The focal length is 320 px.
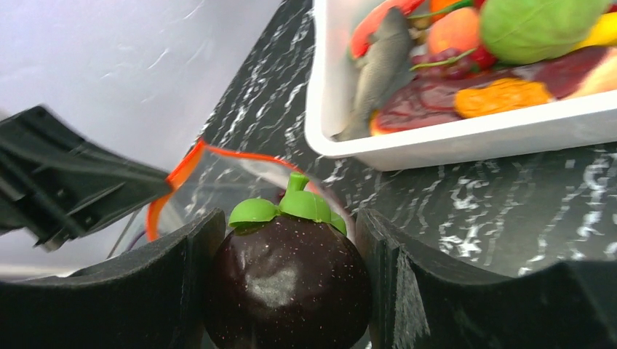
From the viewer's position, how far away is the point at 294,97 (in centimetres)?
60.9

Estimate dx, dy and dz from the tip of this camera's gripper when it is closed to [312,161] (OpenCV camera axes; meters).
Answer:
(0.014, -0.046, 0.389)

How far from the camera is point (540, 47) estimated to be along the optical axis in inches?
11.22

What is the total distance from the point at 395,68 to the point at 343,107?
0.081 metres

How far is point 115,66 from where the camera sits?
0.615 m

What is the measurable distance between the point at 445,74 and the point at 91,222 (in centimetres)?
37.6

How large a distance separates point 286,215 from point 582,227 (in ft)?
1.171

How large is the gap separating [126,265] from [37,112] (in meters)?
0.239

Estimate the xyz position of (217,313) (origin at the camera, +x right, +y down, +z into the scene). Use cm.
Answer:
(-3.0, 4.5, 10.3)

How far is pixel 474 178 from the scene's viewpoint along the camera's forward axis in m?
0.393

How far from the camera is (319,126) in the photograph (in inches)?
14.41

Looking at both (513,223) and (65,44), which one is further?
(65,44)

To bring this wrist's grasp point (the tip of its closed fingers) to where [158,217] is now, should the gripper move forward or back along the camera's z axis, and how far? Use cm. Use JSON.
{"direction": "forward", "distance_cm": 11.2}

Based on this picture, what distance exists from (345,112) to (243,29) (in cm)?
46.3

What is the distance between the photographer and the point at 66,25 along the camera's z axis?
1.768ft

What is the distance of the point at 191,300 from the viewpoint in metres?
0.100

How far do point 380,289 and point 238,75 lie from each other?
0.710 metres

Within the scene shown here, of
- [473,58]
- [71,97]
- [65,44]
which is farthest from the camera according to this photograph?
[71,97]

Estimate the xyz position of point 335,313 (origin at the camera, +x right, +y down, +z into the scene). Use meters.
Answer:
(0.008, 0.043, 0.101)

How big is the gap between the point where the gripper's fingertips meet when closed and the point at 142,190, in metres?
0.163

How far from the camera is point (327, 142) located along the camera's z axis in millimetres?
352

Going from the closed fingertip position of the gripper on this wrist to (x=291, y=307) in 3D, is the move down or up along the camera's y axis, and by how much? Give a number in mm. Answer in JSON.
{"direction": "down", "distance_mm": 22}

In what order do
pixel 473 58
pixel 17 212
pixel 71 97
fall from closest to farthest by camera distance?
1. pixel 17 212
2. pixel 473 58
3. pixel 71 97

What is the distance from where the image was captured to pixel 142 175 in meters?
0.250

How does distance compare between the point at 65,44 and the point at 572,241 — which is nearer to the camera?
the point at 572,241

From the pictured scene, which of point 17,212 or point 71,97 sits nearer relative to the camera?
point 17,212

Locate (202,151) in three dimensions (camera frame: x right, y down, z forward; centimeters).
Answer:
(-9.0, -2.2, 26.6)
